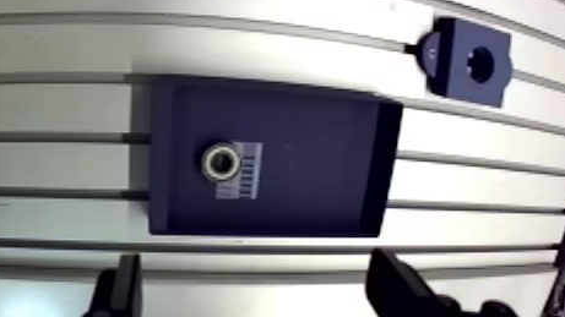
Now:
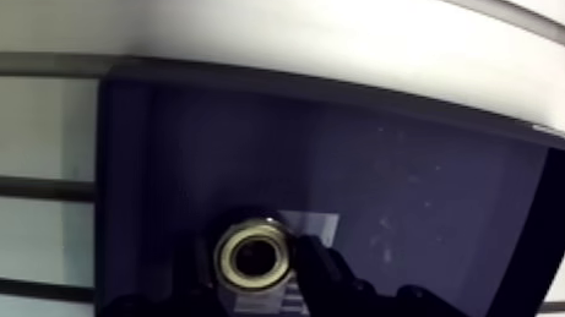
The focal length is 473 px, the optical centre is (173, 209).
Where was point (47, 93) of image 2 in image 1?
[123, 91]
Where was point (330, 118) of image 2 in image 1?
[253, 97]
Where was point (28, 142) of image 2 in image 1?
[113, 115]
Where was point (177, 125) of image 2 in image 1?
[184, 104]
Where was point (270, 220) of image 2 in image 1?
[228, 144]
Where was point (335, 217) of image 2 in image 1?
[261, 144]
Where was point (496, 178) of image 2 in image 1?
[349, 122]
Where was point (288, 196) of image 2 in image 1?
[237, 135]
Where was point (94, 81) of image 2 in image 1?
[146, 85]
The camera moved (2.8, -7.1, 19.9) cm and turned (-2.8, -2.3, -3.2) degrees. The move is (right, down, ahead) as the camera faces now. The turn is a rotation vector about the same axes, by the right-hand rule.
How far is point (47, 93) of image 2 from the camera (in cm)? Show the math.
In image 1: (123, 91)
Lens distortion: too large to triangulate
Depth ~ 16.7 cm
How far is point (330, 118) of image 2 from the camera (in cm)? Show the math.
In image 1: (253, 97)
Lens distortion: too large to triangulate
Depth ~ 16.4 cm
